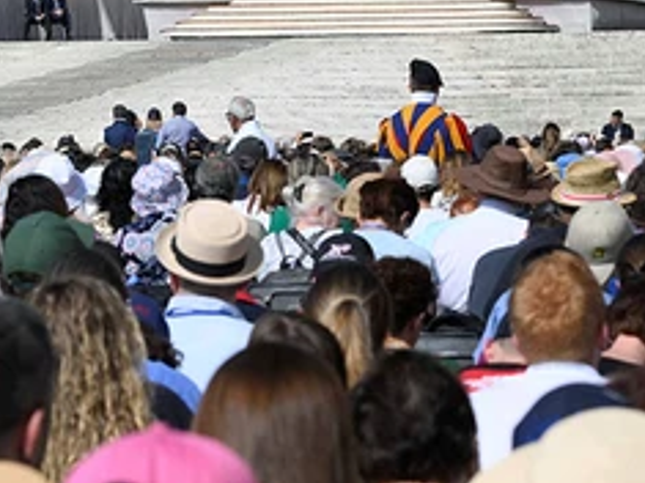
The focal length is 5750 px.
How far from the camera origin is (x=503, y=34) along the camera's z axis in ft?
221

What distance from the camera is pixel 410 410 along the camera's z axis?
10701mm

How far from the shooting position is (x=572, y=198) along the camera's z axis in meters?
22.2

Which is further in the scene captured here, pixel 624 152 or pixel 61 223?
pixel 624 152

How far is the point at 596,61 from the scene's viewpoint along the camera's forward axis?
6279cm

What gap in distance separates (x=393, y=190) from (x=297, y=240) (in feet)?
3.98

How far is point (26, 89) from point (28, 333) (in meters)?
55.3

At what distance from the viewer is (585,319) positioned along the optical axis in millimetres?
13576

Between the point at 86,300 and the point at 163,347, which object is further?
the point at 163,347

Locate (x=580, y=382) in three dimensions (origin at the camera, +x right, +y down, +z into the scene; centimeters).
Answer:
(58, 32, 1292)

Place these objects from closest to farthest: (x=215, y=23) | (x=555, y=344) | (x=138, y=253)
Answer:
1. (x=555, y=344)
2. (x=138, y=253)
3. (x=215, y=23)

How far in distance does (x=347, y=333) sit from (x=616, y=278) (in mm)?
4199

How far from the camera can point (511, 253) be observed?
782 inches

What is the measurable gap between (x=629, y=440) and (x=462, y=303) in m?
13.6

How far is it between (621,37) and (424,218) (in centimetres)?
3960

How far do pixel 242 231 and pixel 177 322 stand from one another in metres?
0.35

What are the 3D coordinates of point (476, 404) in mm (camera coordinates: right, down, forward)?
(362, 384, 13528)

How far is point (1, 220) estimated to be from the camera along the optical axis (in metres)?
24.8

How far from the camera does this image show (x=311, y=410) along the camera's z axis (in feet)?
29.9

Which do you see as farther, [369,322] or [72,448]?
[369,322]

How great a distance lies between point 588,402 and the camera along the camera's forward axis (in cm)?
1249

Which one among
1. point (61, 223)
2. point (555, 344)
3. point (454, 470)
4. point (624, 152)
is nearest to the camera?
point (454, 470)

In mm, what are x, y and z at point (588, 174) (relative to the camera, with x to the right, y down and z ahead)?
(1023, -258, 22095)
